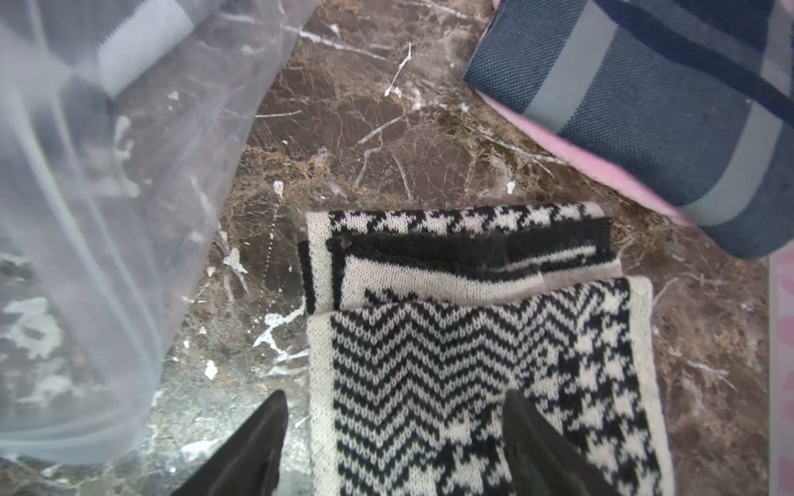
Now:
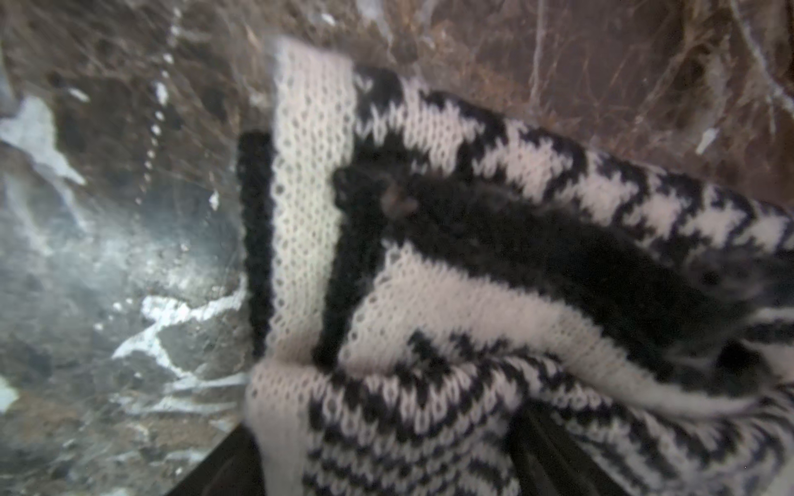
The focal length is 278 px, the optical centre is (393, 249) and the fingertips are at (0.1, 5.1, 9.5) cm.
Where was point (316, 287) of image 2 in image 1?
[328, 285]
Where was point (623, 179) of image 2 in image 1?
[445, 216]
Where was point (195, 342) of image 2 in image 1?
[286, 334]
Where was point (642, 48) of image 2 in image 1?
[452, 165]
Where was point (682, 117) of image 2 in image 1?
[490, 182]
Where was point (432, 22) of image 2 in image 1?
[359, 186]
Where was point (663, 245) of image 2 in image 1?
[480, 235]
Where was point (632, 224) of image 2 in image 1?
[458, 231]
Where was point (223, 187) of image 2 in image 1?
[293, 262]
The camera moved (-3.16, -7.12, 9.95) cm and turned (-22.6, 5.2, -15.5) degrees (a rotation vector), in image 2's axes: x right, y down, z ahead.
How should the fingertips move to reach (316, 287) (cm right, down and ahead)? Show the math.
Match in image 1: (328, 285)
Lens distortion: small
Corrected for the turn = (328, 285) rotated by (22.6, -5.2, 15.5) degrees = (305, 150)
Shift in y = 150 − 287 = -137 px
Pixels from centre = 150 − 249 = -99 px
Depth = (focal length × move down − pixels from centre × move ahead) ÷ shift = (278 × (-7.12) − (-99) × 9.95) ÷ (-137) = (-1979.36 − (-985.05)) ÷ (-137) = -994.31 ÷ (-137) = 7.3 cm
Right of the camera = (x − centre x) × depth ÷ focal length = (316 − 393) × 7.3 ÷ 278 = -2.0 cm
Down from the camera = (y − centre y) × depth ÷ focal length = (287 − 249) × 7.3 ÷ 278 = 1.0 cm
Offset = (right, down, depth) − fingertips = (-2.0, 1.0, 7.3) − (0.1, 5.1, 9.5) = (-2.1, -4.1, -2.2) cm
Between the fingers? no
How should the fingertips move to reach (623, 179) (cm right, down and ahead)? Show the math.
Match in image 1: (445, 216)
Lens distortion: small
Corrected for the turn = (445, 216) rotated by (22.6, -5.2, 15.5) degrees = (448, 110)
Shift in x = 448 − 623 = -175 px
Pixels from centre = 448 − 393 = 55 px
Depth = (focal length × move right − pixels from centre × move ahead) ÷ shift = (278 × (-3.16) − 55 × 9.95) ÷ (-175) = (-878.48 − 547.25) ÷ (-175) = -1425.73 ÷ (-175) = 8.1 cm
Right of the camera = (x − centre x) × depth ÷ focal length = (623 − 393) × 8.1 ÷ 278 = 6.7 cm
Down from the camera = (y − centre y) × depth ÷ focal length = (179 − 249) × 8.1 ÷ 278 = -2.0 cm
Offset = (right, down, depth) − fingertips = (6.7, -2.0, 8.1) − (0.1, 5.1, 9.5) = (6.6, -7.1, -1.4) cm
Between the fingers? no
